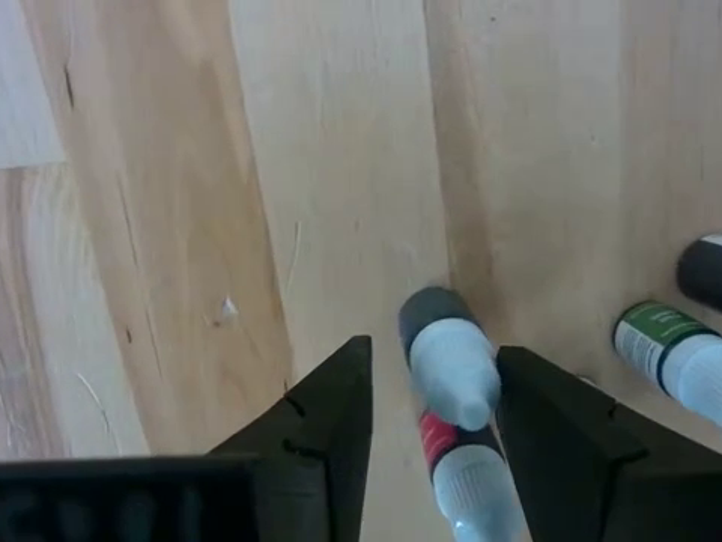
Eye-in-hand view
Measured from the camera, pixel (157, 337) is 0.13 m away.
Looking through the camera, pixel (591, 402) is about 0.07 m away.
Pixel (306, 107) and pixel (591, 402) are 0.09 m apart.
